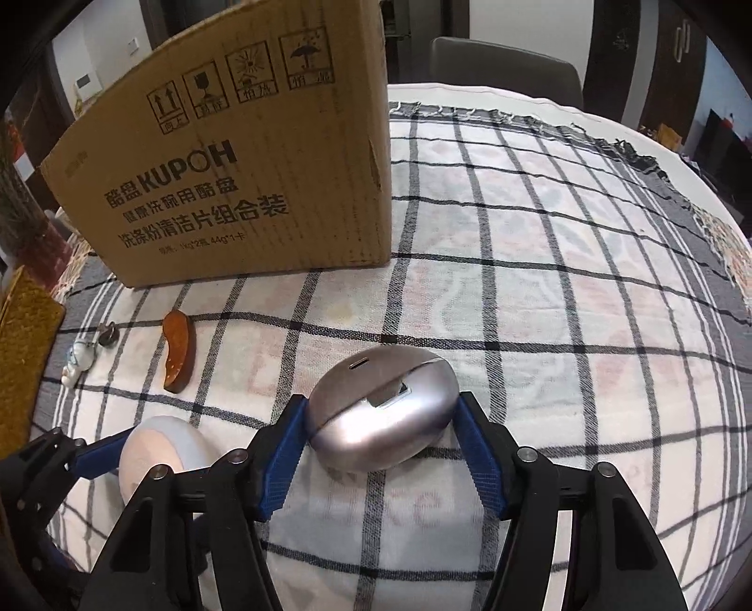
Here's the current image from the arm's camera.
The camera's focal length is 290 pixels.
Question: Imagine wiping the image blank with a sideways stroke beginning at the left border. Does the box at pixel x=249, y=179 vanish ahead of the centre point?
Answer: yes

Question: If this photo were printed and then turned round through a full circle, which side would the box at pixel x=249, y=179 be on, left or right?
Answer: left

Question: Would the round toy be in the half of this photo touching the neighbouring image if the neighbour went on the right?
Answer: no

